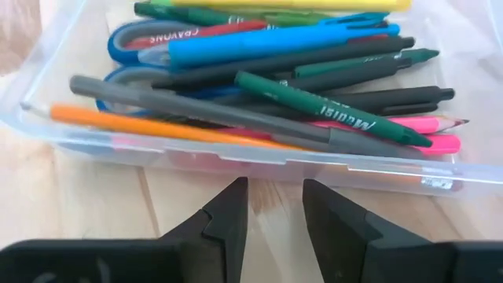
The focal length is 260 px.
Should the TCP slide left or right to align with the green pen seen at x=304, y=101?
Right
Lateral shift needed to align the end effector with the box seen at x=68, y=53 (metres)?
0.132 metres to the left
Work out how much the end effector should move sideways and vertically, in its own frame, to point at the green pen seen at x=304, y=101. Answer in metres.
0.014 metres to the right and 0.032 metres up
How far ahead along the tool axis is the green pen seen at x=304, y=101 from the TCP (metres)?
0.024 metres
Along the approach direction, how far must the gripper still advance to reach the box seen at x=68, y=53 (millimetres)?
81 millimetres
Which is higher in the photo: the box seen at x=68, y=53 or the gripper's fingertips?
The box seen at x=68, y=53
